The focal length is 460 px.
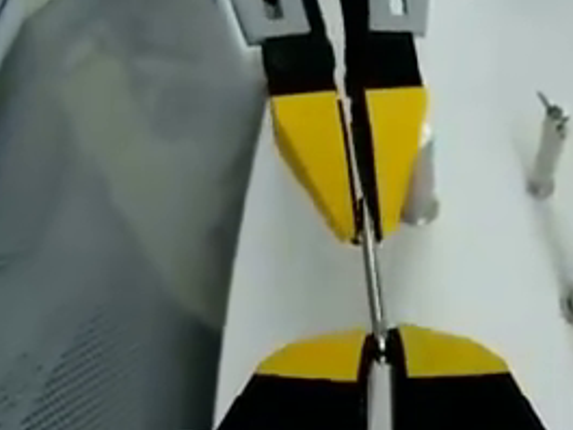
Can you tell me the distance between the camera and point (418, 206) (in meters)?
0.251

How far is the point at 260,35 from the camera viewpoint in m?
0.140

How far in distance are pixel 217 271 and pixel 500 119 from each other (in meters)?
0.222

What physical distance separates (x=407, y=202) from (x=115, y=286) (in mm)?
174

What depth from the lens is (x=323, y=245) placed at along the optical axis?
271 millimetres

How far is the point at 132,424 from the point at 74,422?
0.126ft

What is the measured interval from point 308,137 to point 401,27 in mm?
52

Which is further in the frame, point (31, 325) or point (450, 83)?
point (450, 83)

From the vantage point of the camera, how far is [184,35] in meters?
0.327

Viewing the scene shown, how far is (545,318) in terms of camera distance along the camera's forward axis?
0.677ft

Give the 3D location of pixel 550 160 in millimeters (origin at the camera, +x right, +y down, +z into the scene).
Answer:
(146, -26, 224)

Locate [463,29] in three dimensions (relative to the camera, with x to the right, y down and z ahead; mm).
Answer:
(159, -167, 368)

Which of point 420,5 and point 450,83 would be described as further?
point 450,83

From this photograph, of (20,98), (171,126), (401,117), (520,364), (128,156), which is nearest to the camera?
(401,117)

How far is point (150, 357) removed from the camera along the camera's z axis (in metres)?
0.252

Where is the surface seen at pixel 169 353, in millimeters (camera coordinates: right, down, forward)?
(-72, 85, 264)

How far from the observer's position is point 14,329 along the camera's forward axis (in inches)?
7.48

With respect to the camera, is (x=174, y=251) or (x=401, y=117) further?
(x=174, y=251)

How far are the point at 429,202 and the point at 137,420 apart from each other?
8.21 inches

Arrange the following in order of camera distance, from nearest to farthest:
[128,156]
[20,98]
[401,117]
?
1. [401,117]
2. [20,98]
3. [128,156]

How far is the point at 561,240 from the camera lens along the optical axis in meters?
0.228

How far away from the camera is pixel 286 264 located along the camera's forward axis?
0.269 metres

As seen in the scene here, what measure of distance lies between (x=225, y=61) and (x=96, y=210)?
170 mm
